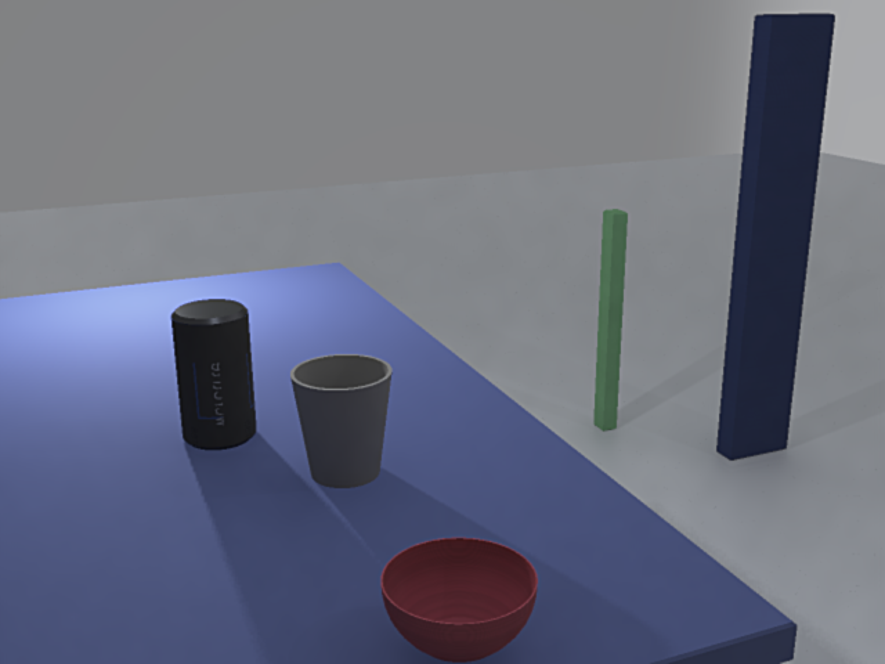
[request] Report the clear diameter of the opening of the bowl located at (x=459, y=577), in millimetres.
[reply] 92
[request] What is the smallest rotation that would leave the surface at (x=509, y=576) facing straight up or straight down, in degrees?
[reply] 70
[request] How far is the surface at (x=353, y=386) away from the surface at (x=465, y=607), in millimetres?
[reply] 265
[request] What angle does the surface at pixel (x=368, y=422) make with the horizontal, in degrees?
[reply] 82
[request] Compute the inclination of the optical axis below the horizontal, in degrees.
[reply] 19
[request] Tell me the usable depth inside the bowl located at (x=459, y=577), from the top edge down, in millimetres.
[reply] 43
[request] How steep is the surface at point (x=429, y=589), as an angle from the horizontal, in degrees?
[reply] 53
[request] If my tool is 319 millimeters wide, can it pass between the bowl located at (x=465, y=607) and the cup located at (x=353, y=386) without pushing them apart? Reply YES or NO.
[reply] NO.
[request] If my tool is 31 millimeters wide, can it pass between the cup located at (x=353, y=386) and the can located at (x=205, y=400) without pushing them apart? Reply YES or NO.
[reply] YES.
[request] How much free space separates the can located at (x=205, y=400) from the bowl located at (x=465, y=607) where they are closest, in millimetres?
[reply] 295
